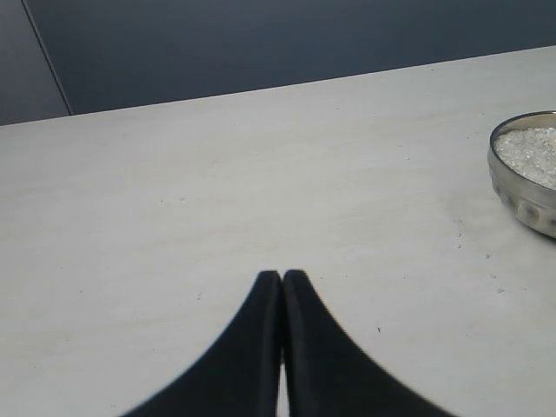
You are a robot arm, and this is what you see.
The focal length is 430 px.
In the direction the gripper is pointing, how far off is the bowl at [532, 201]? Roughly is fine. ~22cm.
I need to center on the bowl. Shift left or right? Right.
